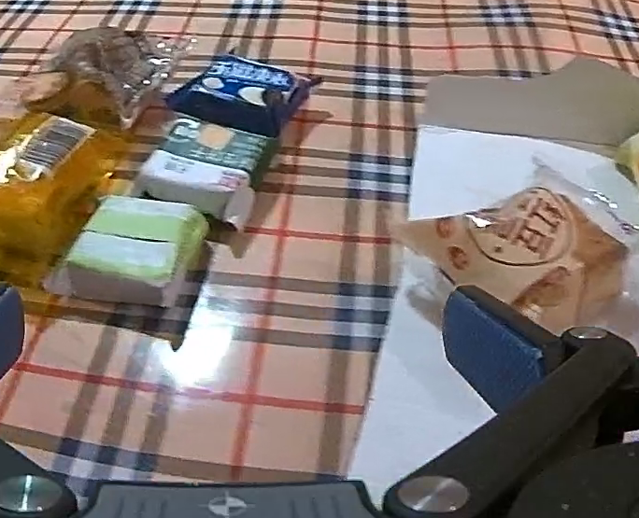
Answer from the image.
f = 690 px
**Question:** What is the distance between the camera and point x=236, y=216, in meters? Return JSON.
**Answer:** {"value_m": 0.33}

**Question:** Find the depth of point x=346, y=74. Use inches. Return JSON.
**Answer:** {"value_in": 18}

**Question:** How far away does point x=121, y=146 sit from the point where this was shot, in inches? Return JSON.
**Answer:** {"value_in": 14}

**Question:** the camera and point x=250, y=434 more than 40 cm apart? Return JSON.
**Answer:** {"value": false}

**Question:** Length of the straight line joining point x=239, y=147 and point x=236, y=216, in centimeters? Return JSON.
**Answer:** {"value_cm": 4}

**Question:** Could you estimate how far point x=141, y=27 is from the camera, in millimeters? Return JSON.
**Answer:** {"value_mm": 488}

